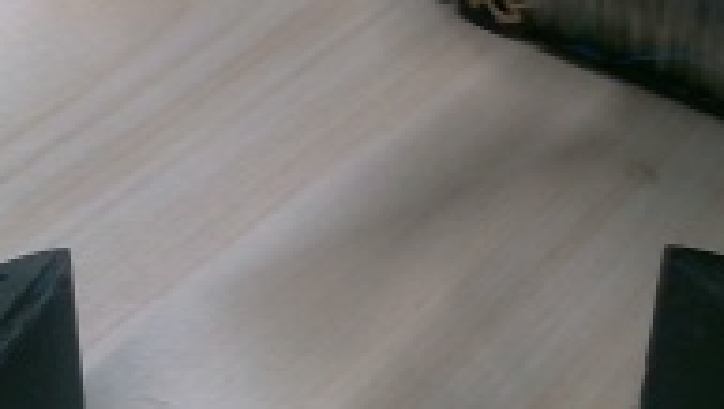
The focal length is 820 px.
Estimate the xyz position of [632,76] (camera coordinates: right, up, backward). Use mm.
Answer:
(55, 26, -176)

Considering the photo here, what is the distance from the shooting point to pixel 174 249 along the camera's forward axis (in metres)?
0.127

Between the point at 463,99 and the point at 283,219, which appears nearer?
the point at 283,219

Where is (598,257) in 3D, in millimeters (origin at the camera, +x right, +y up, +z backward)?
(41, -9, -147)

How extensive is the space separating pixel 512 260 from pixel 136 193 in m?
0.064

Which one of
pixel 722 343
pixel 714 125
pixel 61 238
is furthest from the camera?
pixel 714 125

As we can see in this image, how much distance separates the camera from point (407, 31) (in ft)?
0.562

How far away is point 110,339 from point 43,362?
1.43 inches

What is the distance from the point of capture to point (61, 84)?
0.141 m

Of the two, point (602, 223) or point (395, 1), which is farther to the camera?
point (395, 1)

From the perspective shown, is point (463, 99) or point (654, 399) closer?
point (654, 399)

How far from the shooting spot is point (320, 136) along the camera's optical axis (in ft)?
0.486

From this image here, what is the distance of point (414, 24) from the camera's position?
173 mm

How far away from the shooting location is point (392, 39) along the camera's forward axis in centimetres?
16.9

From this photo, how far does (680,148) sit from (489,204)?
4.7cm

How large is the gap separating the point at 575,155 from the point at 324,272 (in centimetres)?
5.9

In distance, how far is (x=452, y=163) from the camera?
0.152 metres

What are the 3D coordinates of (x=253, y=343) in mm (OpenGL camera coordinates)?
(-16, -21, -120)

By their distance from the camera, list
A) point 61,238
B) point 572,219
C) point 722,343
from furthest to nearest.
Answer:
point 572,219 > point 61,238 > point 722,343

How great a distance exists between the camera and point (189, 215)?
0.430ft

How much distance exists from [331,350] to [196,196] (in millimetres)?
34

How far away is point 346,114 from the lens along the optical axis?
153 mm

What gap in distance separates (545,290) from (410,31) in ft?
0.206
